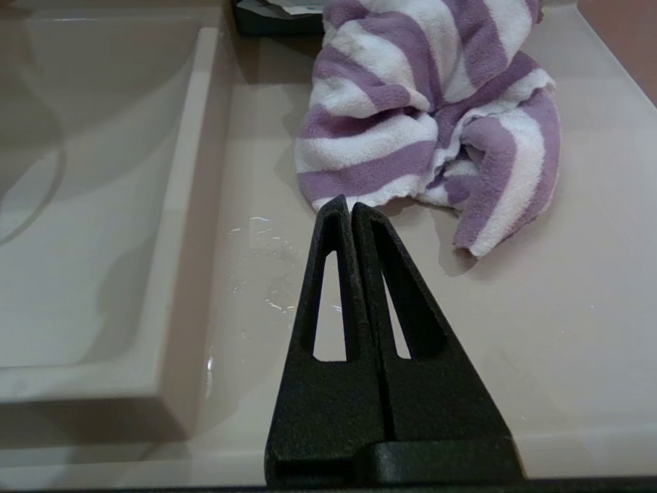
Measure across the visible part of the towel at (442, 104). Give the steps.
Real size ≈ 16.5 cm
Endpoints: (313, 76), (559, 130)
Size in the image = √((559 - 313)² + (130 - 76)²) = 252 px
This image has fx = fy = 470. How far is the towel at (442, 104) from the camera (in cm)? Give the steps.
Distance from the camera = focal length × real size / size in the image = 470 × 16.5 / 252 = 30.8 cm
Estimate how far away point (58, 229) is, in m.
0.36
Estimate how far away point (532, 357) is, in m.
0.25
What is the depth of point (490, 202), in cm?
27.4
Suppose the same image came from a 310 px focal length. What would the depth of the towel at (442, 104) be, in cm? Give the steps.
Distance from the camera = focal length × real size / size in the image = 310 × 16.5 / 252 = 20.3 cm
